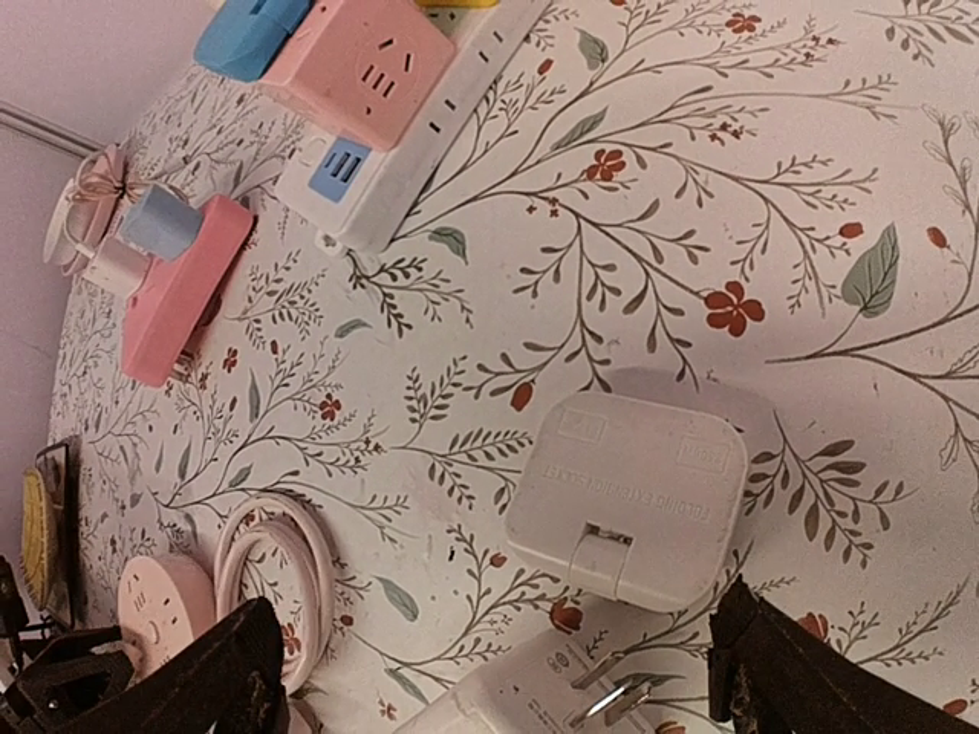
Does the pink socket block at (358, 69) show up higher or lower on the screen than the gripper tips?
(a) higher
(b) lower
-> a
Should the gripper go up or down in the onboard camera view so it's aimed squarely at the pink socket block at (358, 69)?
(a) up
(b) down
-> a
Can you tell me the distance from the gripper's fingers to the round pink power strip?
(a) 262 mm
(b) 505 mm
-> a
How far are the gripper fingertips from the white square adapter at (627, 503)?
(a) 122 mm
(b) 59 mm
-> b
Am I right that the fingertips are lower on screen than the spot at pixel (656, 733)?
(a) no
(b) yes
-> a
